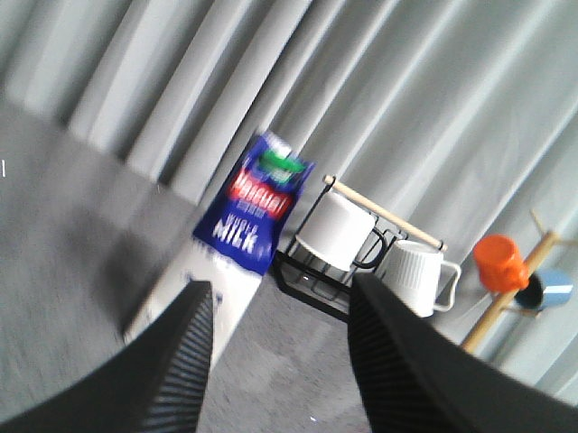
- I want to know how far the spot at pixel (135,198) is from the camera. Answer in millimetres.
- The spot at pixel (135,198) sits about 638 millimetres away.
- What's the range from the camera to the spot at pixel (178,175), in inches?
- 30.0 inches, roughly.
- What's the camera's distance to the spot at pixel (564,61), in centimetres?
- It's 76.0 centimetres away.
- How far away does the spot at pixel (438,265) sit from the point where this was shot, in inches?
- Somewhere near 25.9 inches.
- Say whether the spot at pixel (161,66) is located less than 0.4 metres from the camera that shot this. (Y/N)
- N.
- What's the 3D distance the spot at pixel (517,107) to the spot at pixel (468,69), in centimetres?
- Looks like 11.0 centimetres.
